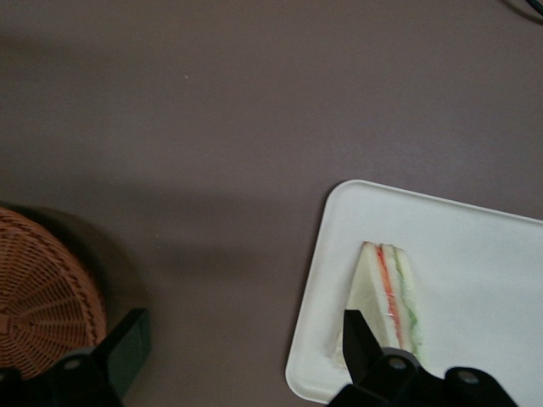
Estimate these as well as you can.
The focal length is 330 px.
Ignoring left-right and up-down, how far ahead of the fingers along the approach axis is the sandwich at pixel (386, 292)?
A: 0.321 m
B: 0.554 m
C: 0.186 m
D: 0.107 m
C: 0.186 m
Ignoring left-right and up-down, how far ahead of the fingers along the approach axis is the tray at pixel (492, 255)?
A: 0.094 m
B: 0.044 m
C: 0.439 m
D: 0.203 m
D: 0.203 m
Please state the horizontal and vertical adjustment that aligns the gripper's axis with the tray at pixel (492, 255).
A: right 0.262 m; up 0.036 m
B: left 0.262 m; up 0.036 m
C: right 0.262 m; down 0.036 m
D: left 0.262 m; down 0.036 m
C: right 0.262 m; down 0.036 m
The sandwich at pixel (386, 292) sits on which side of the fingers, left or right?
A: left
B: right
B: right
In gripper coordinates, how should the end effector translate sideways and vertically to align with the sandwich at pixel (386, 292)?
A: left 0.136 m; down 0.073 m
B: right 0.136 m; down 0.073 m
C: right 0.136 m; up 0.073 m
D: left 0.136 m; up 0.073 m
B: right 0.136 m; down 0.073 m
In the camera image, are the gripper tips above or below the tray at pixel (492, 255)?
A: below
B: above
A: below
